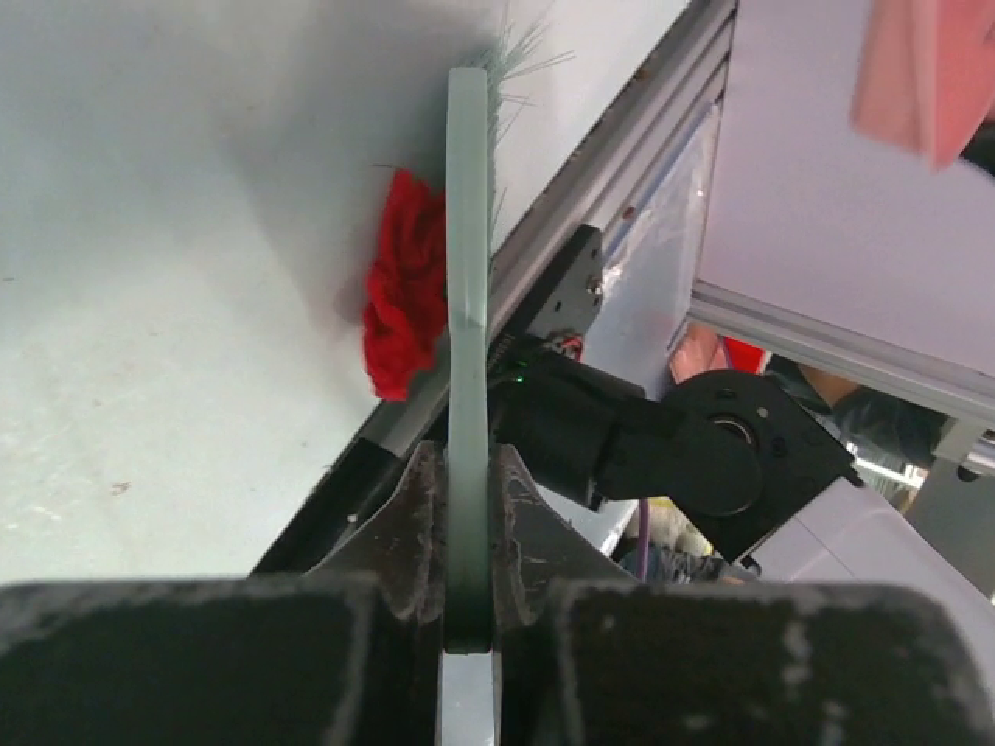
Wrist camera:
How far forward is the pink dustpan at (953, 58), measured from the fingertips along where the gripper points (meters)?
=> 0.132 meters
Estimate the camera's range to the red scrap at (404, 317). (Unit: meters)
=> 0.221 meters
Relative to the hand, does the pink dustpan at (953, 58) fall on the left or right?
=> Right
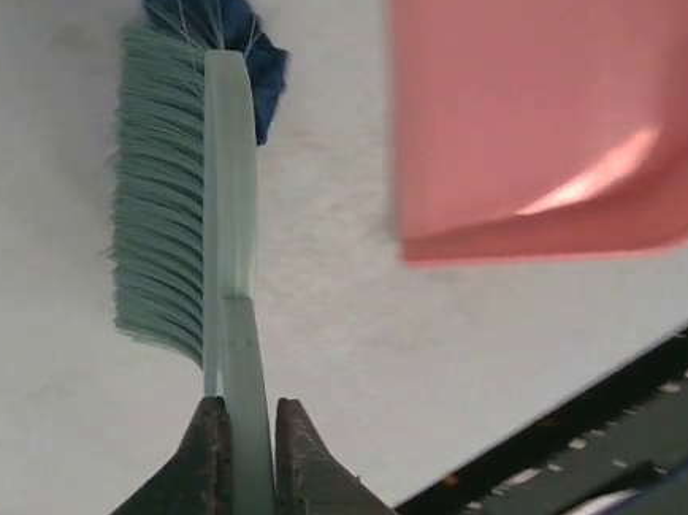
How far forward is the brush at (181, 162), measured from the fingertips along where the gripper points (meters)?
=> 0.105 meters
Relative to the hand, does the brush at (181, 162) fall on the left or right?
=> Left
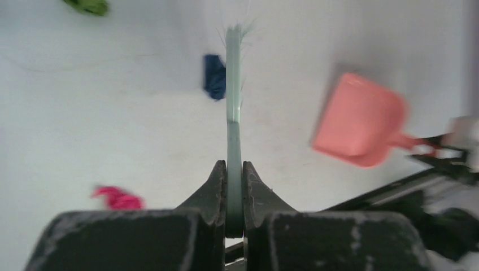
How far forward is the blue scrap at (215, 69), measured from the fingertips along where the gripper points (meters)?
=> 0.215 meters
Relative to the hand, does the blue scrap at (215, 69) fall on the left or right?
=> Left
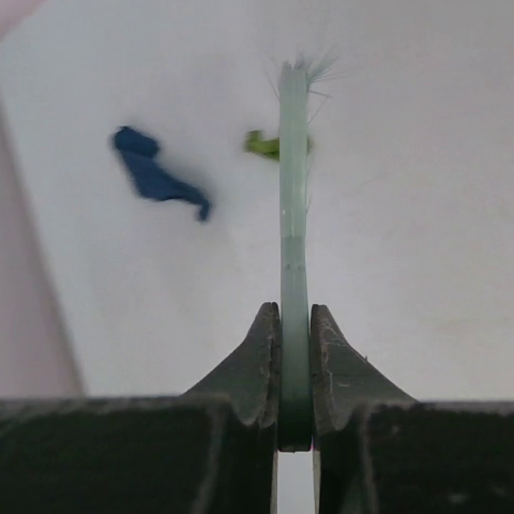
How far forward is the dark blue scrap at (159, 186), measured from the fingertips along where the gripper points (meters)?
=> 0.276 meters
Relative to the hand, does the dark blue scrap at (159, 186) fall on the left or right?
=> Left
